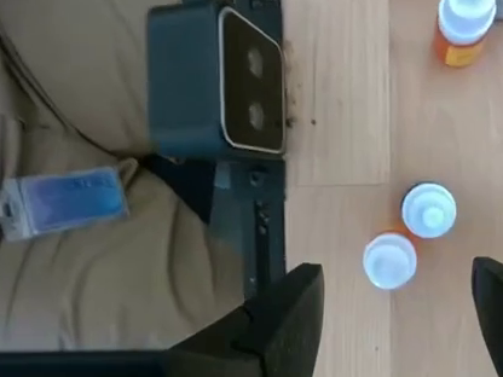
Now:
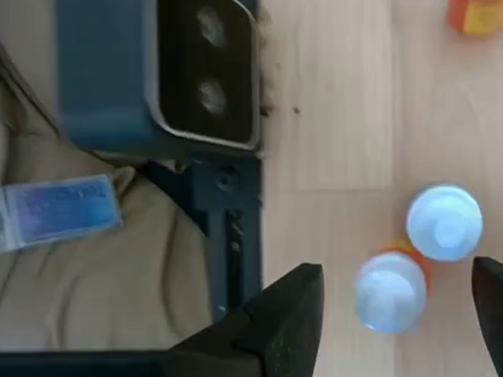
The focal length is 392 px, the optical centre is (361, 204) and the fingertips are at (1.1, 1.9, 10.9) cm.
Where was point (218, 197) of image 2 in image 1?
[249, 191]
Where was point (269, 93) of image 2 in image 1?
[291, 108]
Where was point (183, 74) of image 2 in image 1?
[239, 101]
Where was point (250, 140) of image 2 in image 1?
[281, 147]
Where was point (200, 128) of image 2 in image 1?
[249, 140]
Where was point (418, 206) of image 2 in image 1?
[410, 198]
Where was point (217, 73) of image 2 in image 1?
[258, 96]
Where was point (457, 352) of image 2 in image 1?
[439, 307]
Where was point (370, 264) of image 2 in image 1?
[373, 242]
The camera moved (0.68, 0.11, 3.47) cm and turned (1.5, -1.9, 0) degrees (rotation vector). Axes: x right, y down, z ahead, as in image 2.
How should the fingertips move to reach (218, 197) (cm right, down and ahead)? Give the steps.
Same point in image 1: (249, 191)
Lens distortion: small
Corrected for the turn = (249, 191) rotated by (-1.5, 1.9, 0) degrees = (263, 201)
Disparity in x = 263 - 218 = 45 px
Pixels from centre = 263 - 361 = -98 px
Depth = (focal length * move right - pixels from centre * move ahead) / disparity = (392 * 0.68 - (-98) * 3.47) / 45 = (266.56 - (-340.06)) / 45 = 606.62 / 45 = 13.5 cm
Right of the camera = (x - centre x) * depth / focal length = (218 - 361) * 13.5 / 392 = -4.9 cm
Down from the camera = (y - centre y) * depth / focal length = (197 - 204) * 13.5 / 392 = -0.2 cm
From the fingertips = (right, down, depth) - fingertips = (-4.9, -0.2, 13.5) - (1.1, 1.9, 10.9) = (-6.0, -2.1, 2.6) cm
Between the fingers? no
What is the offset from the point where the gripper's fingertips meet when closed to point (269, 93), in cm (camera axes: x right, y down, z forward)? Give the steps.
Same point in image 1: (291, 108)
Lens distortion: small
Corrected for the turn = (291, 108) rotated by (-1.5, 1.9, 0) degrees = (305, 119)
Disparity in x = 305 - 269 = 36 px
Pixels from centre = 305 - 361 = -56 px
Depth = (focal length * move right - pixels from centre * move ahead) / disparity = (392 * 0.68 - (-56) * 3.47) / 36 = (266.56 - (-194.32)) / 36 = 460.88 / 36 = 12.8 cm
Right of the camera = (x - centre x) * depth / focal length = (269 - 361) * 12.8 / 392 = -3.0 cm
Down from the camera = (y - centre y) * depth / focal length = (93 - 204) * 12.8 / 392 = -3.6 cm
From the fingertips = (right, down, depth) - fingertips = (-3.0, -3.6, 12.8) - (1.1, 1.9, 10.9) = (-4.1, -5.5, 1.9) cm
Between the fingers? no
